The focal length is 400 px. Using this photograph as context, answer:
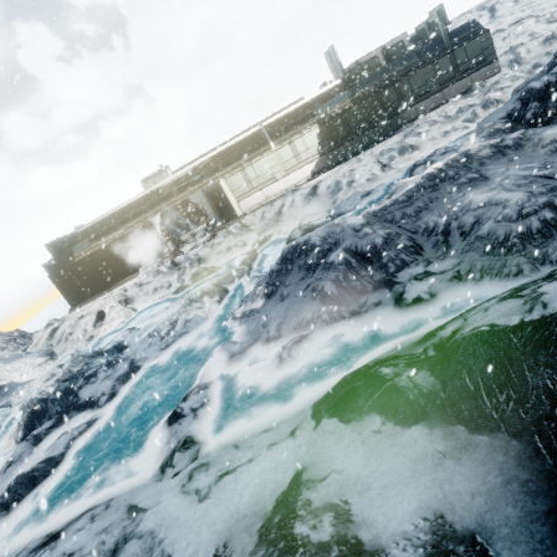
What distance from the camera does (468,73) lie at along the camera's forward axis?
2508 cm

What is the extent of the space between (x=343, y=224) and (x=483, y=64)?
19939mm

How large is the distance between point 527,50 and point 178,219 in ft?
89.1

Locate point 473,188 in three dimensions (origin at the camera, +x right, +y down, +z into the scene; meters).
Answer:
(5.30, -2.45, 11.15)

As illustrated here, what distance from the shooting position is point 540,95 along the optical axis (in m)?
14.8

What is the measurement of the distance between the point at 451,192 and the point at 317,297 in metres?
4.80

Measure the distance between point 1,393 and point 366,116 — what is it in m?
26.0

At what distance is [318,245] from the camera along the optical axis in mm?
12034

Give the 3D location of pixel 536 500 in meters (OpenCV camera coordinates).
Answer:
(2.60, 2.25, 4.07)

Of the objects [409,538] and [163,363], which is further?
[163,363]

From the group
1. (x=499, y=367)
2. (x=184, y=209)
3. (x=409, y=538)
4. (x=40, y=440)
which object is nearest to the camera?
(x=409, y=538)

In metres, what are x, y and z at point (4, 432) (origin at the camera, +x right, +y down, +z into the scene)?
(-11.05, 6.18, 15.45)

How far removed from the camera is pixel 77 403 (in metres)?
13.1

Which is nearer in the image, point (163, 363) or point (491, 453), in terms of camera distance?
point (491, 453)

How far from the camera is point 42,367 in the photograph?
20598 millimetres

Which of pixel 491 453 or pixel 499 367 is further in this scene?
pixel 499 367

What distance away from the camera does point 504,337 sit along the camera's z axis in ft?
18.0

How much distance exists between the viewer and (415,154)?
70.4 feet

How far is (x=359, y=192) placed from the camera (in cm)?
2022

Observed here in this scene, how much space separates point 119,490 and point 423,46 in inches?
1121

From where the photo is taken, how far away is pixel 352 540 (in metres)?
4.25

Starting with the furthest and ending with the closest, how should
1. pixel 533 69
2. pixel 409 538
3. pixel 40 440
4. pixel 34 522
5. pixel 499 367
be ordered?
pixel 533 69
pixel 40 440
pixel 34 522
pixel 499 367
pixel 409 538

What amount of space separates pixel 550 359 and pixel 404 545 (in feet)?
9.13
